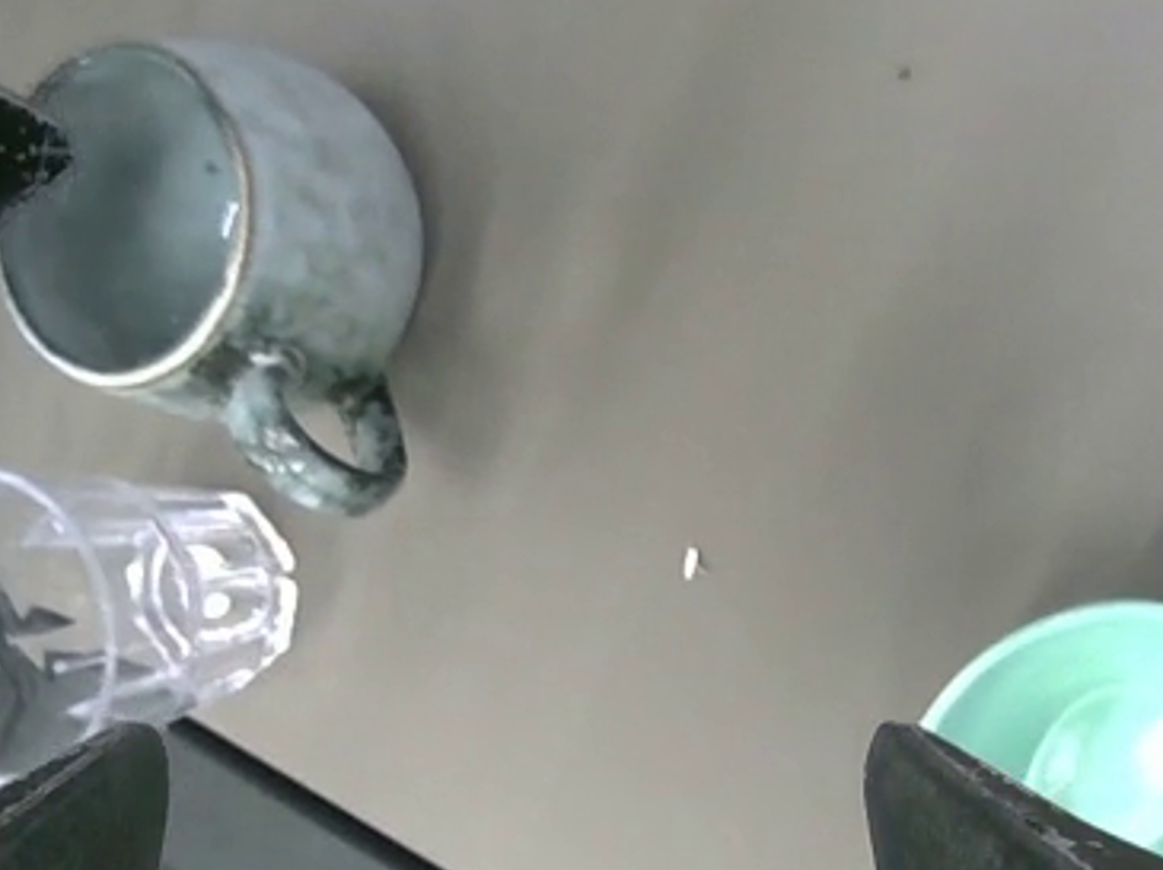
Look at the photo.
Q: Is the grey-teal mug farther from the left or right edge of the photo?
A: Right.
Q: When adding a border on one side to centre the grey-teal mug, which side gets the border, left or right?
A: Left.
